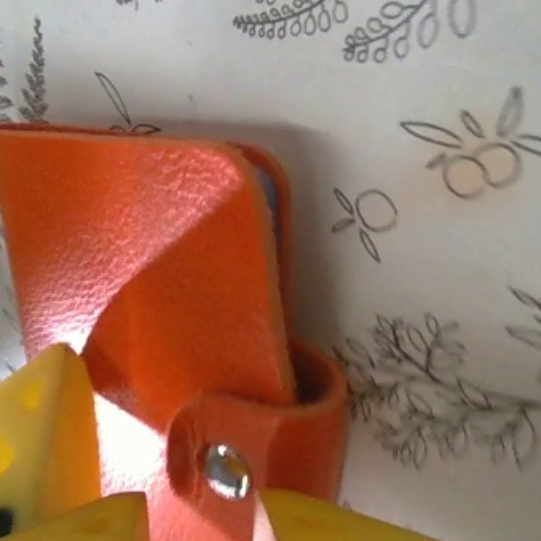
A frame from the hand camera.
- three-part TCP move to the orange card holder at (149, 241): left by 0.01 metres, up by 0.04 metres, forward by 0.02 metres
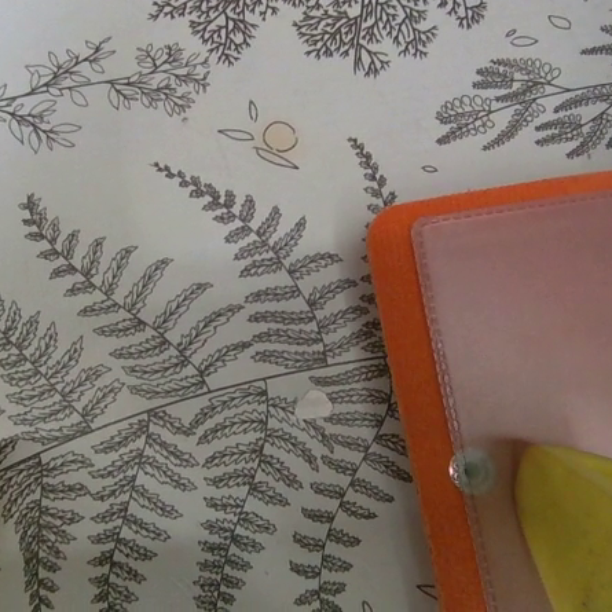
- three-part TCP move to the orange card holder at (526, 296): right by 0.05 metres, up by 0.02 metres, forward by 0.02 metres
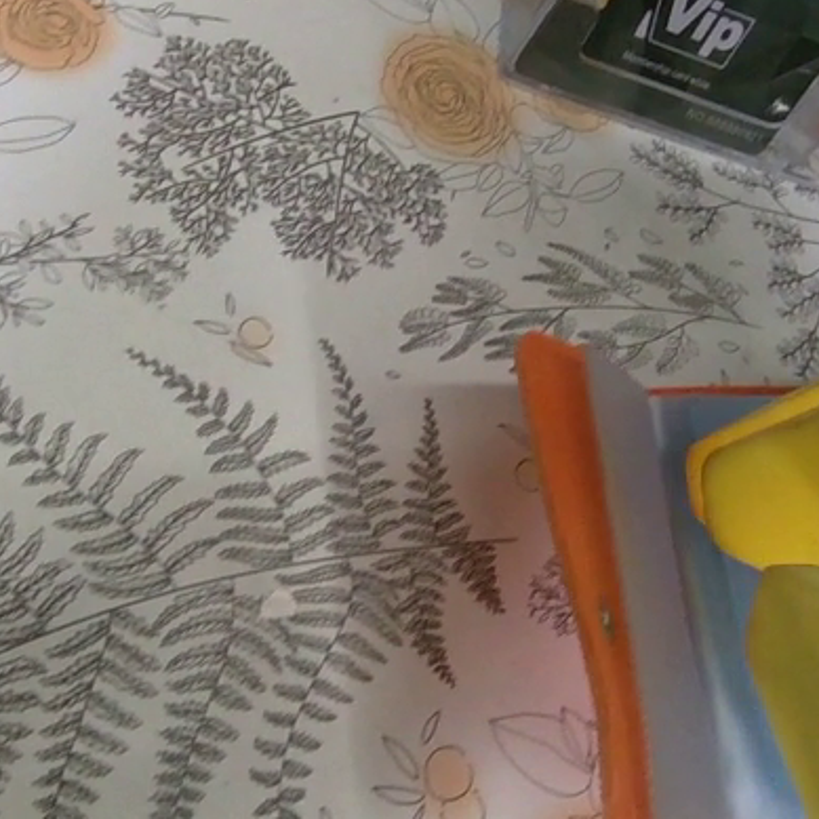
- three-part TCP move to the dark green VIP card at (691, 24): right by 0.10 metres, up by 0.05 metres, forward by 0.17 metres
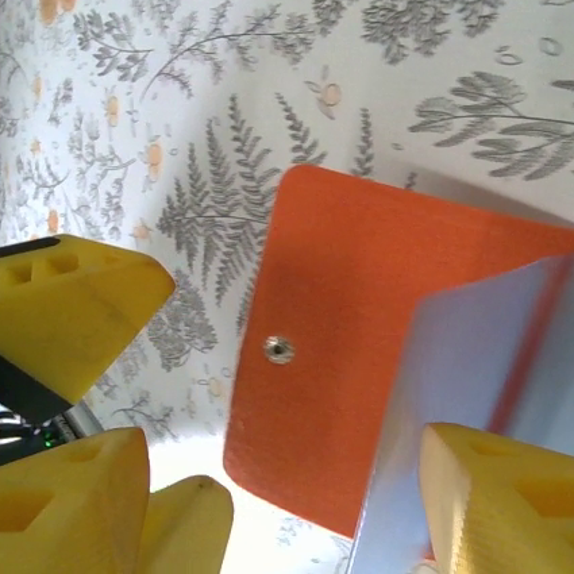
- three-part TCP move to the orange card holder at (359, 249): right by 0.02 metres, up by 0.02 metres, forward by 0.05 metres
